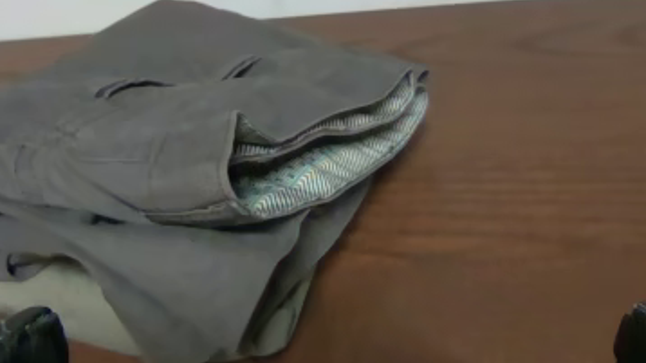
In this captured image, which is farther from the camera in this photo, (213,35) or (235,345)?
(213,35)

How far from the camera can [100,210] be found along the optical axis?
25.1 cm

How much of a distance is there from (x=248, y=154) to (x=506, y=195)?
0.178m

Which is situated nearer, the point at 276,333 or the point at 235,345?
the point at 235,345

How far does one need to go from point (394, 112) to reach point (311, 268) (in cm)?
10.9

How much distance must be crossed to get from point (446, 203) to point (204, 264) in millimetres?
177

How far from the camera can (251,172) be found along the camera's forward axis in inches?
10.95

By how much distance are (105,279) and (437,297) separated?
162 mm

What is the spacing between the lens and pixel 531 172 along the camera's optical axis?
37.6 cm

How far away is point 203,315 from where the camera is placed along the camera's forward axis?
0.766 feet

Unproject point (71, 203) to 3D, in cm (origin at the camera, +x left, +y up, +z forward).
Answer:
(10.7, -0.9, 25.5)

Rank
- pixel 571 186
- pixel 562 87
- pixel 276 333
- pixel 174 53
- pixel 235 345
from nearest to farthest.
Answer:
pixel 235 345, pixel 276 333, pixel 571 186, pixel 174 53, pixel 562 87

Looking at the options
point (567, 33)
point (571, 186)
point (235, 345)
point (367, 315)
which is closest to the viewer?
point (235, 345)

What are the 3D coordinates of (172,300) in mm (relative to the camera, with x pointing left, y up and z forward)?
(58, -46, 234)

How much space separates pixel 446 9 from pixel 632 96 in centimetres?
22.2

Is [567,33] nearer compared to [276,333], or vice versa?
[276,333]

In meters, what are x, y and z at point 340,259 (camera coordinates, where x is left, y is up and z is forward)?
(-0.010, -0.043, 0.336)

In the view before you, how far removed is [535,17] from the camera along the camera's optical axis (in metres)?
0.554

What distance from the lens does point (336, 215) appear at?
1.041 feet

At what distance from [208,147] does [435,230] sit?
6.31 inches

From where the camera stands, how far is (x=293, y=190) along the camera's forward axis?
282 millimetres

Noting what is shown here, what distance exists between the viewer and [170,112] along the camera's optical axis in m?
0.273

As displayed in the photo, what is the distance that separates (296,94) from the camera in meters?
0.316
